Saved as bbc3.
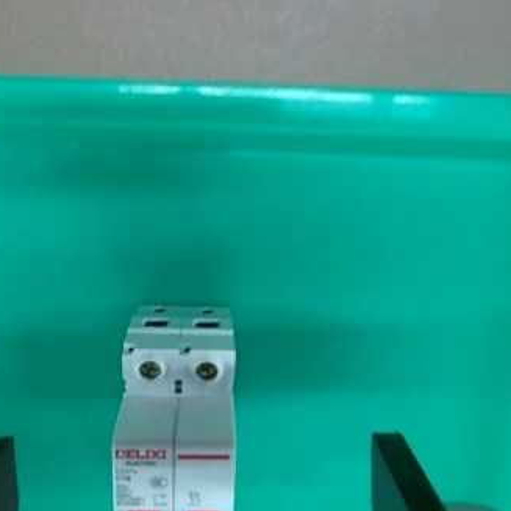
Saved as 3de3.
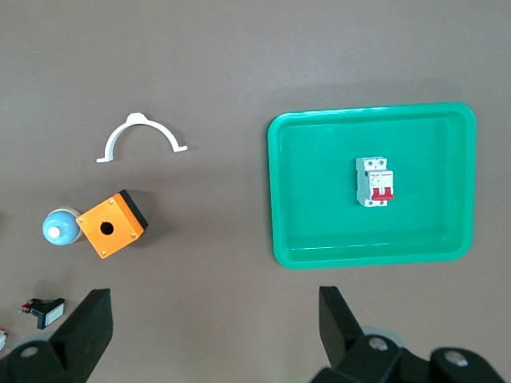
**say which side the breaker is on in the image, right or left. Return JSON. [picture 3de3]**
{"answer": "right"}

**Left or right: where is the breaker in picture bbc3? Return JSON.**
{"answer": "left"}

